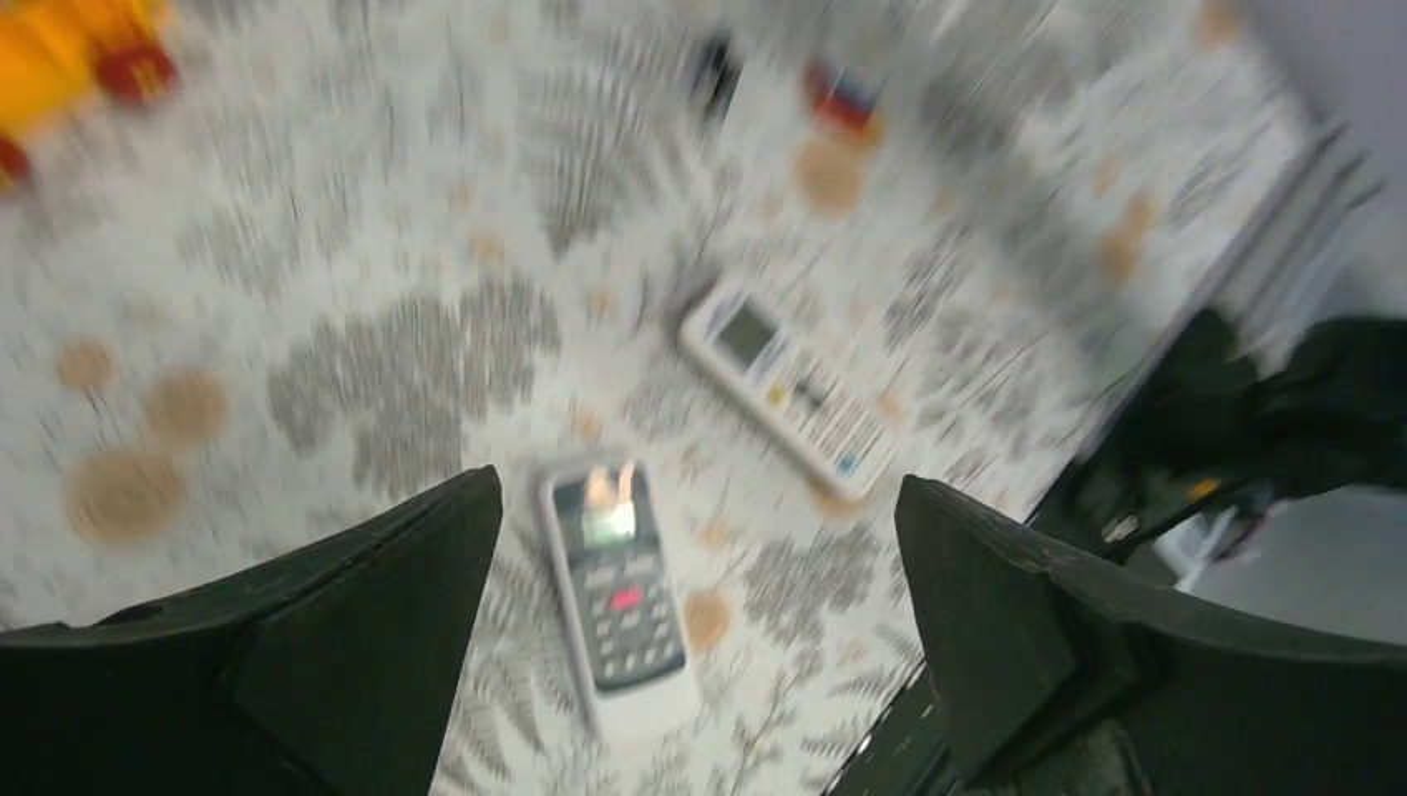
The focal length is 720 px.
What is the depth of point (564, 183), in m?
0.35
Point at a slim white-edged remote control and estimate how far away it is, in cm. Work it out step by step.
Location: (745, 347)
Opposite edges: (701, 301), (881, 475)
Size in the image = √((881 − 701)² + (475 − 301)²) = 250 px
Actual size ≈ 13.2 cm
Distance = focal length × actual size ÷ size in the image = 720 × 13.2 ÷ 250 = 38.0 cm
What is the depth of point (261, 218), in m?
0.31
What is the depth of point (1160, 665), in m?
0.07
